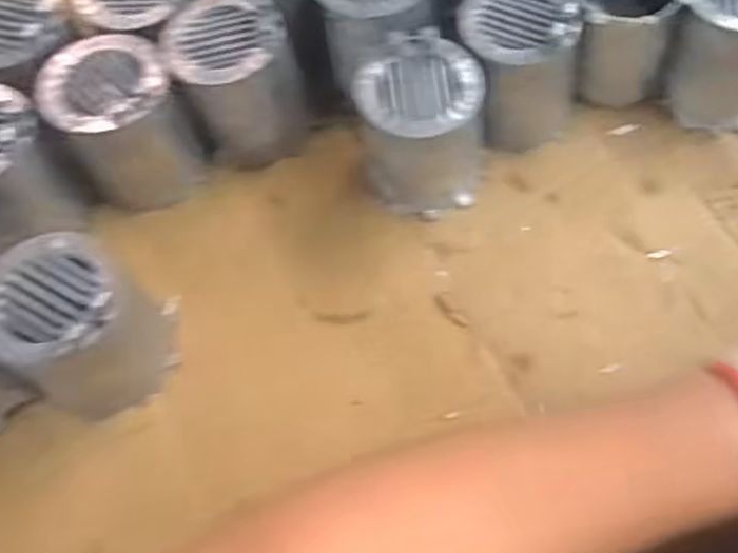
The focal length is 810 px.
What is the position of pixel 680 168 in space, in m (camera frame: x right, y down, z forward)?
(0.252, -0.087, 0.625)

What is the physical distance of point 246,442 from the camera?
1.971 feet

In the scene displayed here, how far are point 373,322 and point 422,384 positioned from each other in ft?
0.195

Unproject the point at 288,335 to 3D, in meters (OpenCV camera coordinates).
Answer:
(-0.057, 0.042, 0.623)

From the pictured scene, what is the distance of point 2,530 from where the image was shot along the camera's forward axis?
0.597 m

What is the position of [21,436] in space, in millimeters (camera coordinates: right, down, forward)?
(-236, 108, 616)

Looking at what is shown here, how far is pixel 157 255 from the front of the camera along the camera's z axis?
65.1cm

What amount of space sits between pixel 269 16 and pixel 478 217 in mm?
219

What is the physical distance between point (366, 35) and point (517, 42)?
0.119 metres

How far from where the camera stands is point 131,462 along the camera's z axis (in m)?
0.605

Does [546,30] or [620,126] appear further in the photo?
[620,126]

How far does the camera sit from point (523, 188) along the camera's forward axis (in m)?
0.639

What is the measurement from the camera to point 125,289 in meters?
0.642

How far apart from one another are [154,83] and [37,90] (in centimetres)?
8.0

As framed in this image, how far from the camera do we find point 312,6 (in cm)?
61.4

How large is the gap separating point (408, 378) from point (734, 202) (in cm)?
29.1

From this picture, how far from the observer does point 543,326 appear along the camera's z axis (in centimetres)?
60.0

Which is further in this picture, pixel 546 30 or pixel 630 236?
pixel 630 236

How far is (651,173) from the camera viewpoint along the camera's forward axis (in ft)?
2.050

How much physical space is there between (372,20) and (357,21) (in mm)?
11
